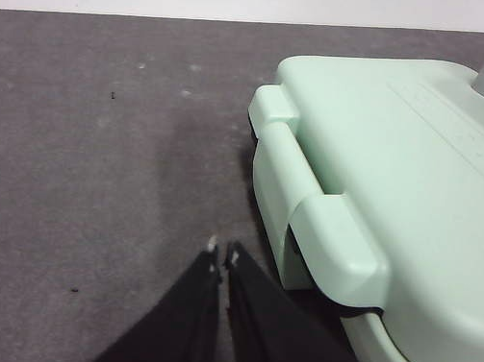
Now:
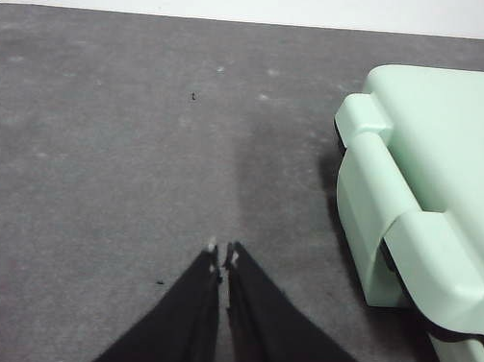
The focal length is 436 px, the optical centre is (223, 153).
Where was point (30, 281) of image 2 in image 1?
out of view
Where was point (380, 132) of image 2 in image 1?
[288, 122]
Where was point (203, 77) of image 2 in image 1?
[123, 75]
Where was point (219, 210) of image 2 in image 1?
[139, 210]
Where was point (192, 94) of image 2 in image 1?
[112, 93]
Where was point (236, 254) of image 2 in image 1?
on the gripper
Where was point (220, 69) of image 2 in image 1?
[142, 66]
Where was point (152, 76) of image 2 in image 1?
[69, 76]
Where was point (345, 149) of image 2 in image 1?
[257, 140]
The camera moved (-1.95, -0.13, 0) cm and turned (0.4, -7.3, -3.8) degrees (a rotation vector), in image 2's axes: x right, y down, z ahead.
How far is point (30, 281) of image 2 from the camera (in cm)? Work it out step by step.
Same point in image 1: out of view, so can't triangulate
Depth ≈ 24.9 cm
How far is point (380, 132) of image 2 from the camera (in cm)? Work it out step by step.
Same point in image 1: (288, 122)
Lens distortion: small
With the camera's turn undone = (288, 122) rotated by (-0.4, 7.3, 3.8) degrees = (348, 131)
Shift in x = 348 - 380 = -32 px
Pixels from centre = 348 - 223 = 125 px
Depth = (focal length * move right - pixels from centre * move ahead) / shift = (436 * (-1.95) - 125 * 0) / (-32) = (-850.2 - 0) / (-32) = -850.2 / (-32) = 26.6 cm
